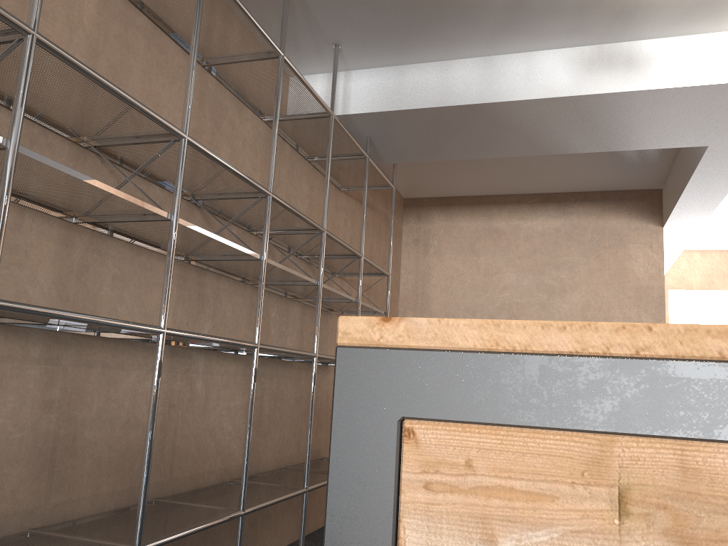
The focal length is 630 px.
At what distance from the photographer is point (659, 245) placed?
5.03 metres

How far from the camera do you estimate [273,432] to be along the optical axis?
3227mm

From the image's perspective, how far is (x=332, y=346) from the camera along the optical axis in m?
4.03

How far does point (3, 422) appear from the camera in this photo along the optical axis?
1.69m

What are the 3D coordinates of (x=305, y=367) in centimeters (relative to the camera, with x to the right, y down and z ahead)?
(-34, 55, 362)

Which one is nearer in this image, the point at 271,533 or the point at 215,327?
the point at 215,327

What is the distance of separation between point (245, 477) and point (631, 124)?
8.20 feet

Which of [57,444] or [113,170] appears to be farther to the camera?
[113,170]

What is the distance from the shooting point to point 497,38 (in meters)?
2.93

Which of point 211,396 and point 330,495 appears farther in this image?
point 211,396

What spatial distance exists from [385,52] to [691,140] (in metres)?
1.69

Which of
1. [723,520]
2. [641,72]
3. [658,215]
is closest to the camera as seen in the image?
[723,520]

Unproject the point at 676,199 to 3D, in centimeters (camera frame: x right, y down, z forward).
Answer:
(219, -51, 443)

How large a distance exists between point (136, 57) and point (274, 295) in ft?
4.56

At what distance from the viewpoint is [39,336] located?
1.80m

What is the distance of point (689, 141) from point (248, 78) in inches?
91.3

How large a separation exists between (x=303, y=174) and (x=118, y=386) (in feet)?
5.93

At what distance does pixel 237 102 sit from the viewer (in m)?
2.87

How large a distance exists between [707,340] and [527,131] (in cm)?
310

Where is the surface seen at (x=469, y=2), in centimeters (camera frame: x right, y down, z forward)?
(45, -114, 267)

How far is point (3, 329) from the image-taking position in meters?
1.69

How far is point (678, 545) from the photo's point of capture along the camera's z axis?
0.41 m

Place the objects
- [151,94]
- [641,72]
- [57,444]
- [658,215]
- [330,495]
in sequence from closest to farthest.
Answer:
1. [330,495]
2. [57,444]
3. [151,94]
4. [641,72]
5. [658,215]
